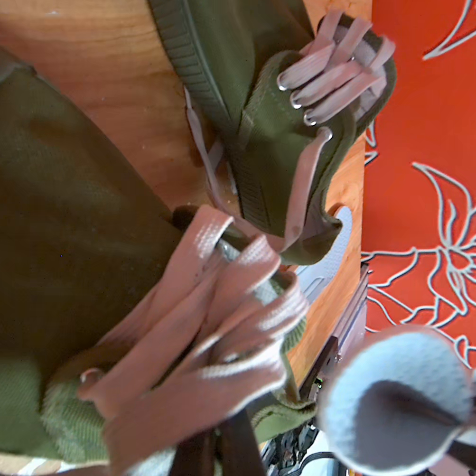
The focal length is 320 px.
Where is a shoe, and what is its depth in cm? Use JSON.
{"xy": [289, 93], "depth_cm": 17.5}
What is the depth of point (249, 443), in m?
0.069
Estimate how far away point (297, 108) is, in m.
0.178
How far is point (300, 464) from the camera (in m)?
0.476
